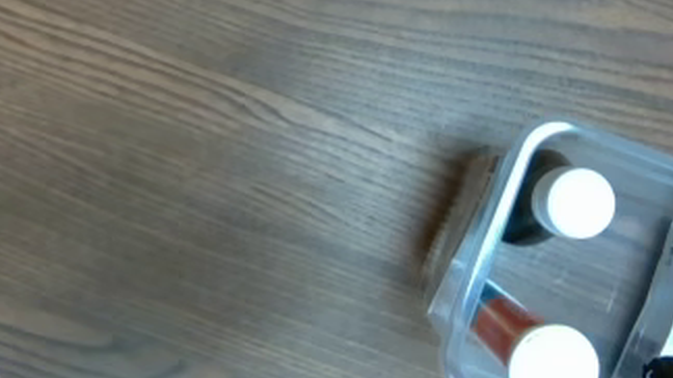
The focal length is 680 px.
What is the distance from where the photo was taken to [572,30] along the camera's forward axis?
0.40 m

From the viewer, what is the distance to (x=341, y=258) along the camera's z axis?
391mm

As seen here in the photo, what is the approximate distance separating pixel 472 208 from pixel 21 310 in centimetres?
26.1

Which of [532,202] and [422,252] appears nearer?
[532,202]

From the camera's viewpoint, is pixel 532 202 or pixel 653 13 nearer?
pixel 532 202

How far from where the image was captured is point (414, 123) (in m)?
0.39

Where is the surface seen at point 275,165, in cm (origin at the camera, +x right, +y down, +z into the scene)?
(-3.5, -1.4, 38.4)

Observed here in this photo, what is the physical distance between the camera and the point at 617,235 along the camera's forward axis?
0.41 m

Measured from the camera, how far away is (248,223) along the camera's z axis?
0.38 metres

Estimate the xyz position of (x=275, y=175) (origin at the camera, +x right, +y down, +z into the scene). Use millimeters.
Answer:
(-35, -8, 384)

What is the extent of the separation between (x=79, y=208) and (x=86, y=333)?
0.228ft

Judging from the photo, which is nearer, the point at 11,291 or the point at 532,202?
the point at 532,202

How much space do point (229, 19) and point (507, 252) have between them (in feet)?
0.69

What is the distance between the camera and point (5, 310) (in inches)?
14.65

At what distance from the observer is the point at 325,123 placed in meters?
0.39

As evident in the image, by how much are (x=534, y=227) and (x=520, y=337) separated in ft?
0.21

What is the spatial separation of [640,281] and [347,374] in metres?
0.18

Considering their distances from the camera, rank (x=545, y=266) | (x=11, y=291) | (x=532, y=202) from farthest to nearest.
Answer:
1. (x=545, y=266)
2. (x=11, y=291)
3. (x=532, y=202)

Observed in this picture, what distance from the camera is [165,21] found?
374 millimetres

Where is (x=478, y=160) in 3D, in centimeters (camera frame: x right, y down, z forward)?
(8.3, -1.7, 39.7)

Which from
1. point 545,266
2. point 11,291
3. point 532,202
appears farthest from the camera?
point 545,266

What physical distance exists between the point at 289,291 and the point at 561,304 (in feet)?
0.53

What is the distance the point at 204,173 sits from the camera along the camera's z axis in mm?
380
